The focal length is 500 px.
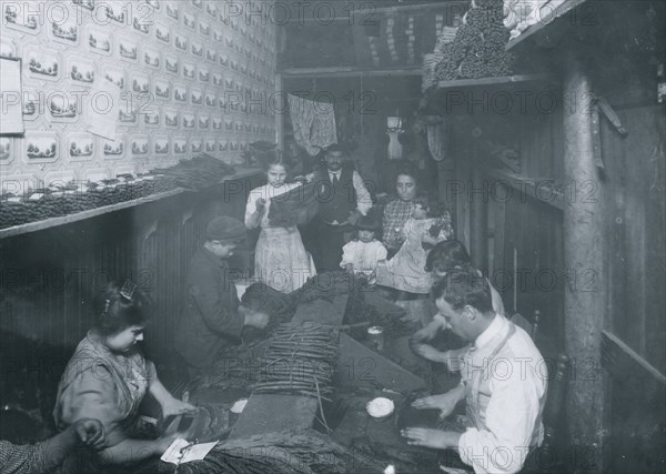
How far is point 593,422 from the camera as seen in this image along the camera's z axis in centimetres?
389

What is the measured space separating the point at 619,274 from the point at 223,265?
11.8ft

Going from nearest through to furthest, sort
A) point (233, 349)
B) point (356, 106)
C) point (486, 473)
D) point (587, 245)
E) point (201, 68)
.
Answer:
point (486, 473) → point (587, 245) → point (233, 349) → point (201, 68) → point (356, 106)

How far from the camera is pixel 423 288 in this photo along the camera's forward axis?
6.80 meters

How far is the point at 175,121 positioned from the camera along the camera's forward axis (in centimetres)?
629

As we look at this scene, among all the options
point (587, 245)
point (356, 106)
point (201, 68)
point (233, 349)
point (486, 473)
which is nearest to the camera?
point (486, 473)

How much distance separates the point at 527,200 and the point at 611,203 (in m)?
2.09

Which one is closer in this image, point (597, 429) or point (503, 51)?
point (597, 429)

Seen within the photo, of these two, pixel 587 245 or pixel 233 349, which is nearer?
pixel 587 245

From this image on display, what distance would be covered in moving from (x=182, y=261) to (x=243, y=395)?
8.10 ft

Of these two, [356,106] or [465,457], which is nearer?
[465,457]

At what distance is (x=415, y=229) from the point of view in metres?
7.00

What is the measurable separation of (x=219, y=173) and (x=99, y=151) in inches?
94.4

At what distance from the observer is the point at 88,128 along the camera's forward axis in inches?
169

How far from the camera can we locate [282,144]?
11.7m

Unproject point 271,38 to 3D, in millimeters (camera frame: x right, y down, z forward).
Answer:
(-1338, -4314, 10953)

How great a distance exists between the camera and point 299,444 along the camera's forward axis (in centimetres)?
293

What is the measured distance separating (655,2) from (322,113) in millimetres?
9441

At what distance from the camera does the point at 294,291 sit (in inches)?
249

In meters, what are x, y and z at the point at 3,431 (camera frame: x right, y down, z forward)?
(-2.04, 1.20, 3.12)

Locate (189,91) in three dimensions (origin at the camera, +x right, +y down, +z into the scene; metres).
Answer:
(-1.92, -1.94, 6.73)

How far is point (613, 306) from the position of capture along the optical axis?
372 cm

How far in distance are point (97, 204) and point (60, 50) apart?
121 cm
